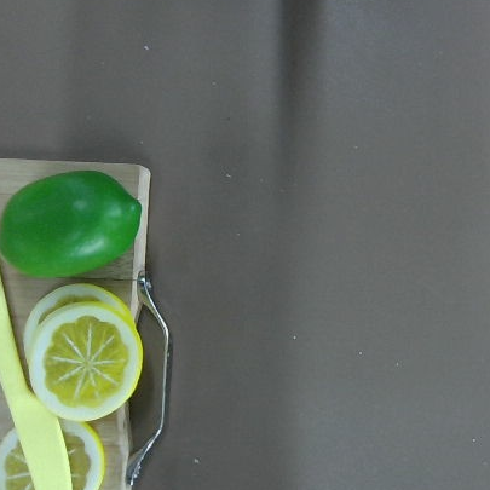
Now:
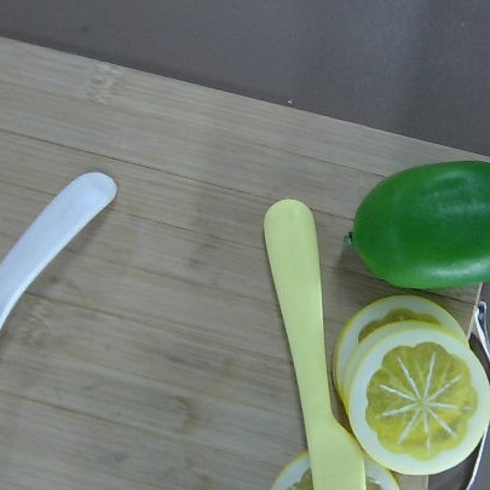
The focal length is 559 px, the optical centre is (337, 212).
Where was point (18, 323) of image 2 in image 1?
out of view
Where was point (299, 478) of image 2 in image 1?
[14, 445]
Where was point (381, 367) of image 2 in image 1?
[52, 343]
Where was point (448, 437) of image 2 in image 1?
[112, 385]
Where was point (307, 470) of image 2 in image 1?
[17, 437]
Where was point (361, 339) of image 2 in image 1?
[38, 325]
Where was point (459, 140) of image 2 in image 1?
[114, 154]
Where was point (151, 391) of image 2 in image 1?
out of view
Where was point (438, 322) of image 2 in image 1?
[98, 299]
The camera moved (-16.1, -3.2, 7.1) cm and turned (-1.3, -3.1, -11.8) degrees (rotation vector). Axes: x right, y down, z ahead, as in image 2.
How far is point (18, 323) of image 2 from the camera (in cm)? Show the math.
Match in image 1: out of view, so can't triangulate
Depth ≈ 24.9 cm
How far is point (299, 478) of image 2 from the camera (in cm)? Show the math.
Match in image 1: (14, 445)
Lens distortion: small
Corrected for the turn = (14, 445) rotated by (1.3, 3.1, 11.8) degrees = (18, 359)
Shift in x = 18 - 299 = -281 px
Pixels from centre = 18 - 337 = -319 px
Depth = (focal length * move right - pixels from centre * move ahead) / shift = (559 * (-16.1) - (-319) * 7.1) / (-281) = (-8999.9 - (-2264.9)) / (-281) = -6735 / (-281) = 24.0 cm
